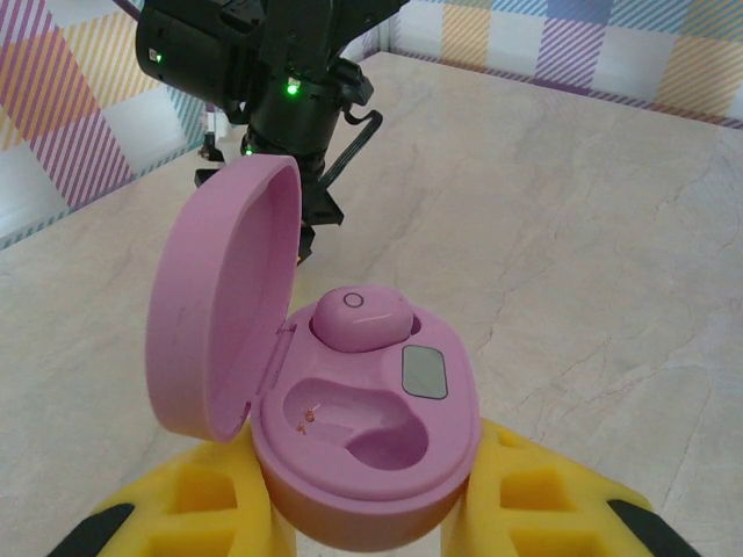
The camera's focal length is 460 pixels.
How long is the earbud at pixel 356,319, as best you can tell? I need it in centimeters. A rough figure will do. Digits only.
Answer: 2
